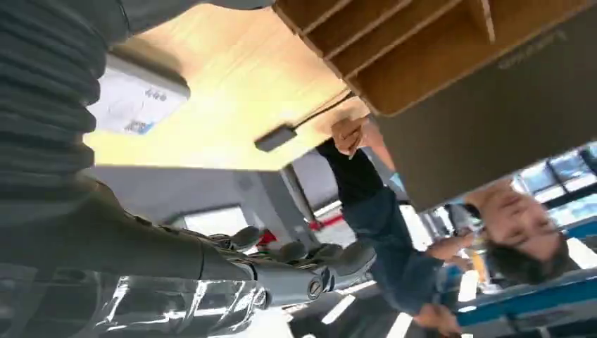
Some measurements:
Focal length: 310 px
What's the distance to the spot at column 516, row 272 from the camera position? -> It's about 756 mm away.
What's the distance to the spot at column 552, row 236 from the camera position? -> It's about 737 mm away.
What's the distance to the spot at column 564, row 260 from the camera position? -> It's about 723 mm away.
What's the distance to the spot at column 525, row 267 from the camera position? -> It's about 746 mm away.
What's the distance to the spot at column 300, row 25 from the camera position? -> It's about 191 mm away.
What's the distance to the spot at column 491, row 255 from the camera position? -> It's about 818 mm away.
